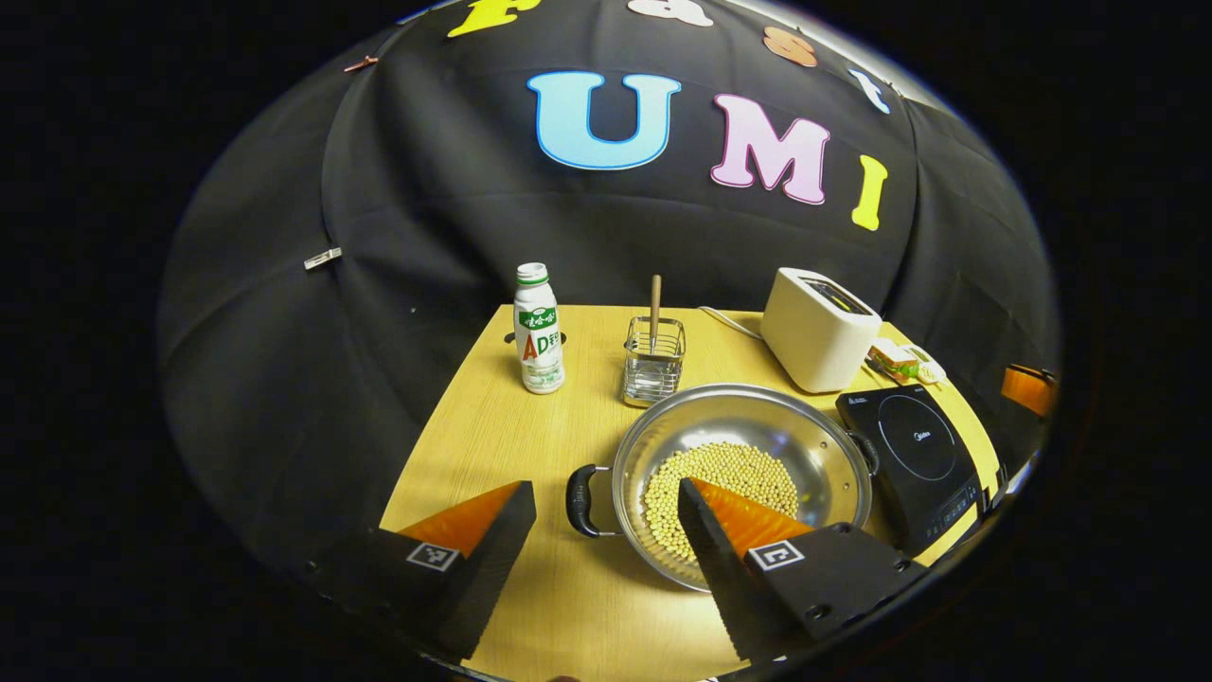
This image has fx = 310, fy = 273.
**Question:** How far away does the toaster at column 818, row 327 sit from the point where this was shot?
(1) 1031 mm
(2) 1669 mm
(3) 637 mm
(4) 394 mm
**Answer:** 4

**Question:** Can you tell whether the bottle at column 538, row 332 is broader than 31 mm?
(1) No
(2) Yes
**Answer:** 2

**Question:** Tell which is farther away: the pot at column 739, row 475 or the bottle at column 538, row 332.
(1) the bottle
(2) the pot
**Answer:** 1

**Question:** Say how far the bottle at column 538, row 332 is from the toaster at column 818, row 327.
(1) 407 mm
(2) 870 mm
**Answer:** 1

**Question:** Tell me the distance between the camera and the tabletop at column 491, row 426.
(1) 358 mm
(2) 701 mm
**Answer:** 1

